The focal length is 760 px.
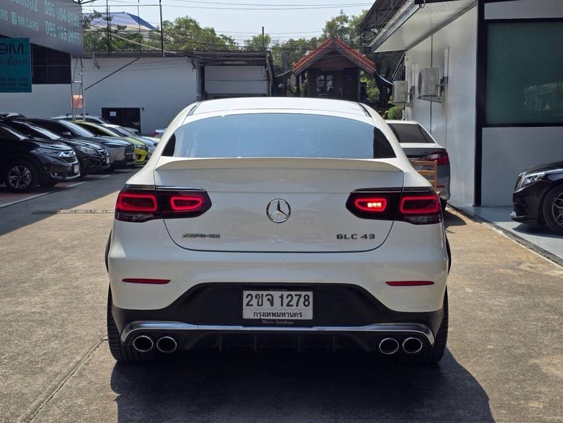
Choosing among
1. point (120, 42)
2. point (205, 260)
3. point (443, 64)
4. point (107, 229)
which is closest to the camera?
point (205, 260)

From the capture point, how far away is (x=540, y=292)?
6.73 meters

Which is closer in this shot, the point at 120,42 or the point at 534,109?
the point at 534,109

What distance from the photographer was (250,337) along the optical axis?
3.93 meters

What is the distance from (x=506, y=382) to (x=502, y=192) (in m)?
9.32

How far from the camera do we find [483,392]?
168 inches

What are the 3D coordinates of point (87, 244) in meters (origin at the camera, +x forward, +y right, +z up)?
(9.38, -2.39, -0.40)

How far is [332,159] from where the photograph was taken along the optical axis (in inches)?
155

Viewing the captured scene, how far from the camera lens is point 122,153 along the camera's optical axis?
2320cm

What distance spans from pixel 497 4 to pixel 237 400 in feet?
35.2

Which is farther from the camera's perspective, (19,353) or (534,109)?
(534,109)

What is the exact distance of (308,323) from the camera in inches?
153

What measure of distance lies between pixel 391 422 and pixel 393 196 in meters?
1.14

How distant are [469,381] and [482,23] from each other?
32.1ft

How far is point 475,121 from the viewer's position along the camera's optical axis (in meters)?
13.3

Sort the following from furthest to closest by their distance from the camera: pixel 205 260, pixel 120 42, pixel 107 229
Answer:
1. pixel 120 42
2. pixel 107 229
3. pixel 205 260

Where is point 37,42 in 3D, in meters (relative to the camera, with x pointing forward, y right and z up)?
(22.45, -7.18, 4.98)

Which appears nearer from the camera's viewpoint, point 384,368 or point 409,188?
point 409,188

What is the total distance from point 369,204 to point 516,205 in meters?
6.81

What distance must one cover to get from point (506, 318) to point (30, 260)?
5.14m

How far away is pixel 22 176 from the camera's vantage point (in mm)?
16500

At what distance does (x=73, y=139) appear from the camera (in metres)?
21.3

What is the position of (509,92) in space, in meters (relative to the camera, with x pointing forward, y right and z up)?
(13.22, 3.96, 2.07)
